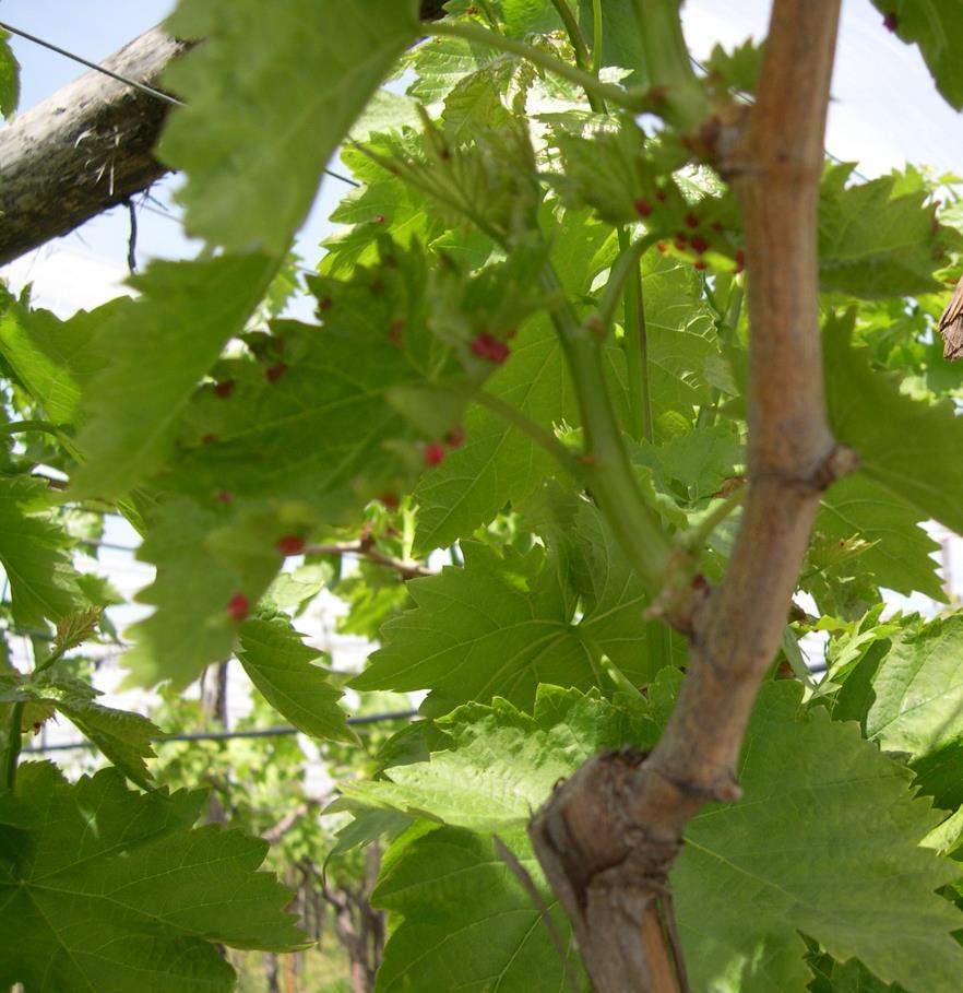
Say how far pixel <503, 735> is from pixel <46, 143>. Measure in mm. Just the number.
500
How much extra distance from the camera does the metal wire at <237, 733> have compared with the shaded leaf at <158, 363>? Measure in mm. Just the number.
2691
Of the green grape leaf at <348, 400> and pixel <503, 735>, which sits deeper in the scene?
pixel <503, 735>
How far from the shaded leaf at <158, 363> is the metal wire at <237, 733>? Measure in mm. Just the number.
2748
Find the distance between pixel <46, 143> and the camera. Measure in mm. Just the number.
1022
